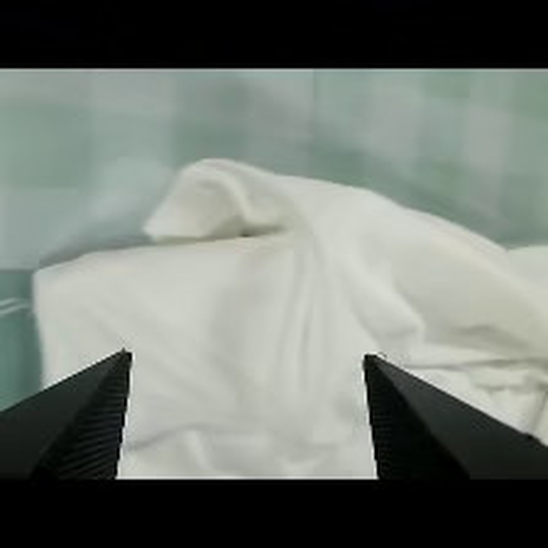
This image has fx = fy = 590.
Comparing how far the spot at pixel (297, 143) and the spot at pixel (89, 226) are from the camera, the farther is the spot at pixel (297, 143).
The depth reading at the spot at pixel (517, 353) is 439 mm.
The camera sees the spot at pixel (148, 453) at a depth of 316 mm.
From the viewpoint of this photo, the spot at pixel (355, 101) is 332 mm away.
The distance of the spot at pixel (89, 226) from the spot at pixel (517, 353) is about 328 mm.
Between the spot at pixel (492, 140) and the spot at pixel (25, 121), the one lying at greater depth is the spot at pixel (492, 140).
